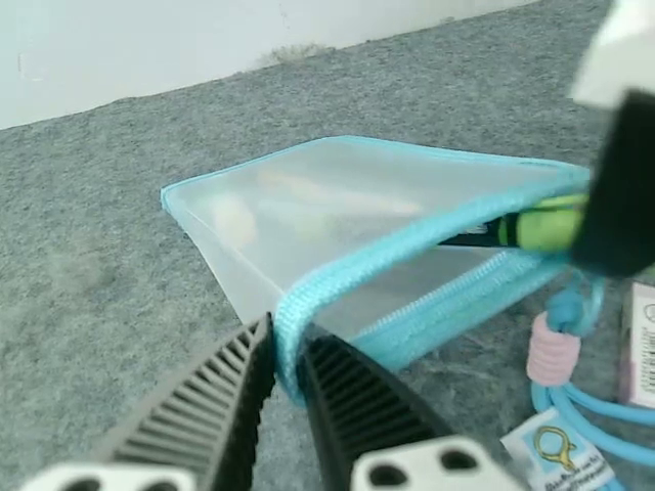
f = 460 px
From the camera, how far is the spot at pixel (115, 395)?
Around 20.9 centimeters.
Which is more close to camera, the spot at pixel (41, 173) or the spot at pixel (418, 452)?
Should be the spot at pixel (418, 452).
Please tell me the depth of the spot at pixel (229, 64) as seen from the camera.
40.3 centimeters, roughly.
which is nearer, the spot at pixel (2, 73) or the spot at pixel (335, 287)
I'd say the spot at pixel (335, 287).
